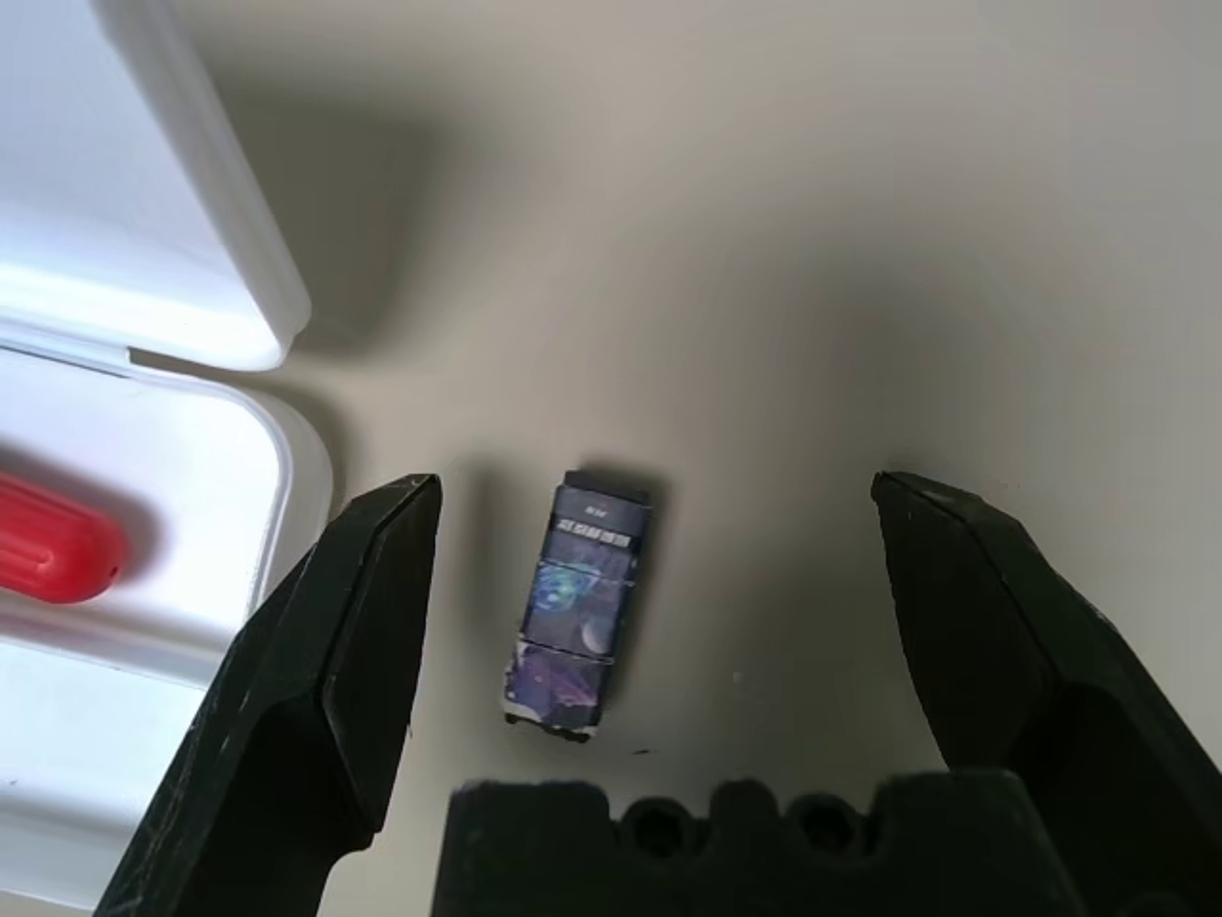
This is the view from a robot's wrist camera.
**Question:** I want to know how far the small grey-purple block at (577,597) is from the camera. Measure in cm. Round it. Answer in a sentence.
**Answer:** Measured from the camera, the small grey-purple block at (577,597) is 12 centimetres away.

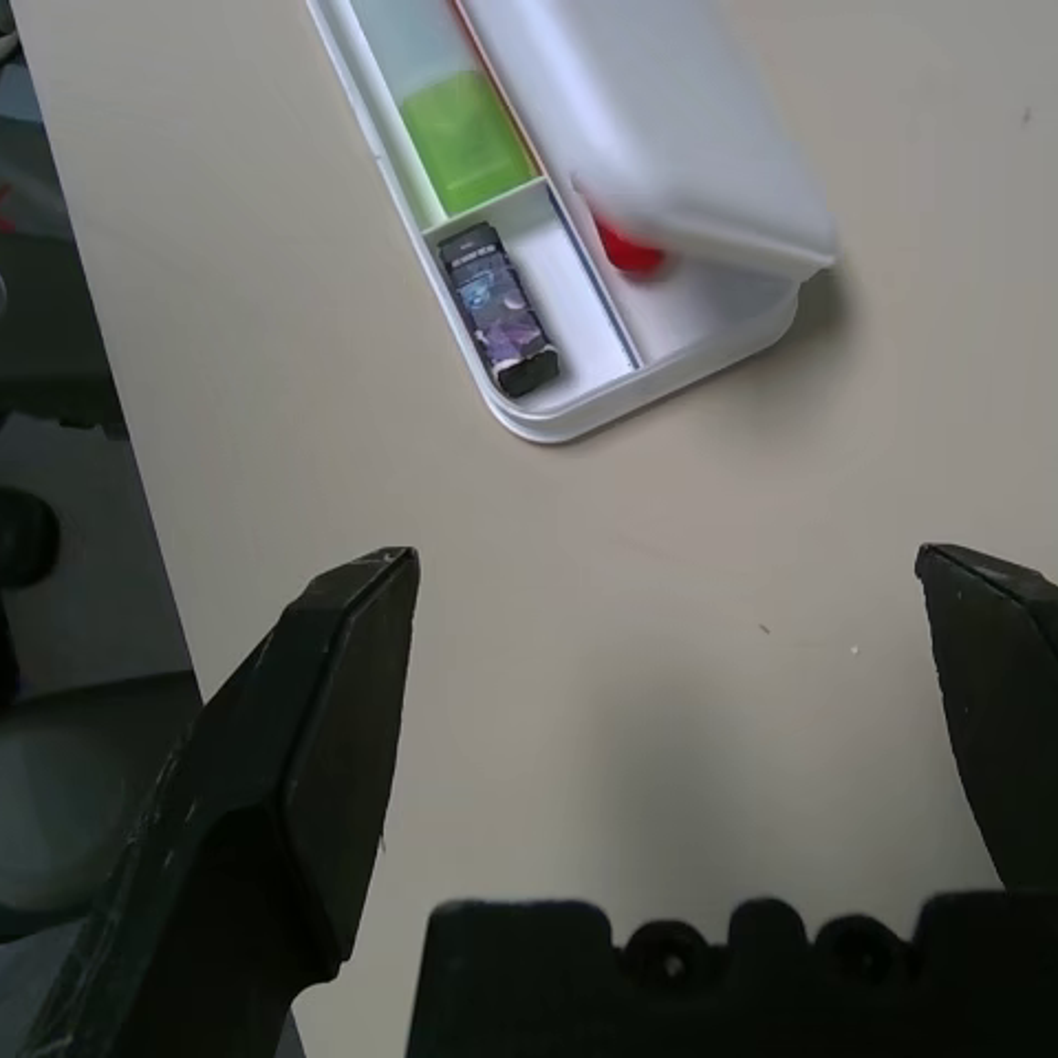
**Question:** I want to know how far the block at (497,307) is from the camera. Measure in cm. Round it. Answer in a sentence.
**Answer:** Measured from the camera, the block at (497,307) is 21 centimetres away.

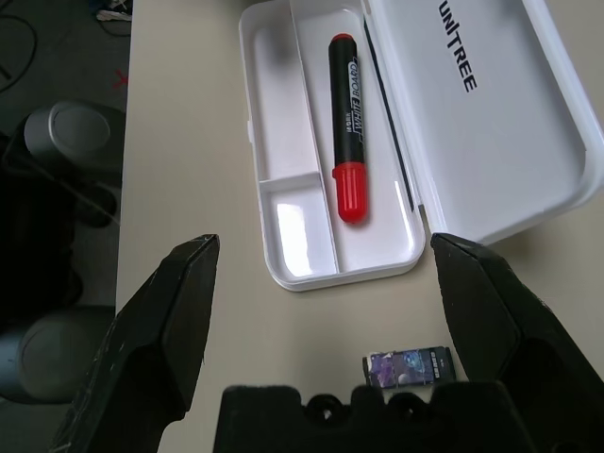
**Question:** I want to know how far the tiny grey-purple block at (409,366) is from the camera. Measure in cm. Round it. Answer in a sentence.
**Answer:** Measured from the camera, the tiny grey-purple block at (409,366) is 18 centimetres away.

